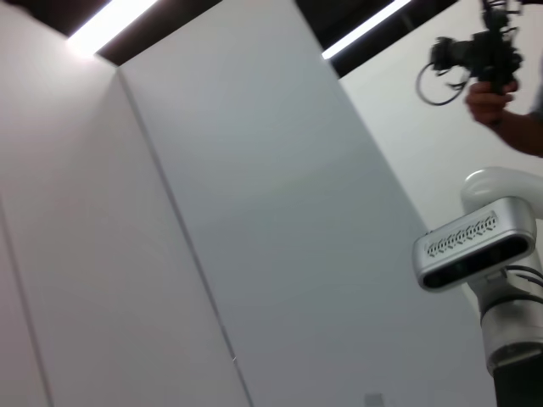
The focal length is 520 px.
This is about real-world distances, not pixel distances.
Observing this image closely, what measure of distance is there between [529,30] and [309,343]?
65.68 inches

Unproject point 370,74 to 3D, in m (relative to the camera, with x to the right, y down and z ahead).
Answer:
(0.498, -0.628, 2.471)

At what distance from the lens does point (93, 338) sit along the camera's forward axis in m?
0.63

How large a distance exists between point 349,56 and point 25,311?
2.91 metres

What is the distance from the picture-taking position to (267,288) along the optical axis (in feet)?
3.00

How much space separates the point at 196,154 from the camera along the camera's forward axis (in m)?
1.02

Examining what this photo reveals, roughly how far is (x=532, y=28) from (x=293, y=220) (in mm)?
1551

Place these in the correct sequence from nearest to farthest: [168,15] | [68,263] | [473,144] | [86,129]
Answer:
1. [68,263]
2. [86,129]
3. [473,144]
4. [168,15]

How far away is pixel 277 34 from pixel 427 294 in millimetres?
576

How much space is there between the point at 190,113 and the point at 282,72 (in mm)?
204

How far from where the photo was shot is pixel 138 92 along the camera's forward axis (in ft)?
3.62

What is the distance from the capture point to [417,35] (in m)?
2.46

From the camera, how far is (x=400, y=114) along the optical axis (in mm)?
2335

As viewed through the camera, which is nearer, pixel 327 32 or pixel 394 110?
pixel 394 110

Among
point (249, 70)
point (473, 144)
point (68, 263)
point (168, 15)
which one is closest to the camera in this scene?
point (68, 263)

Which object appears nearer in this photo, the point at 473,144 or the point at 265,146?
the point at 265,146

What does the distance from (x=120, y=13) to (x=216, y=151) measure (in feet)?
4.66

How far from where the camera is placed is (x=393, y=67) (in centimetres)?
244.4

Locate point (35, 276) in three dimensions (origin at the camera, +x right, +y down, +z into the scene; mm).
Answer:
(-268, 83, 606)

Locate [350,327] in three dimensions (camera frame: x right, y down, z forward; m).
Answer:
(0.140, 0.202, 0.856)

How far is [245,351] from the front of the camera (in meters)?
0.90

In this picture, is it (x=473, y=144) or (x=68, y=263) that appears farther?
(x=473, y=144)

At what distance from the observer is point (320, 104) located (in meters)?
0.97
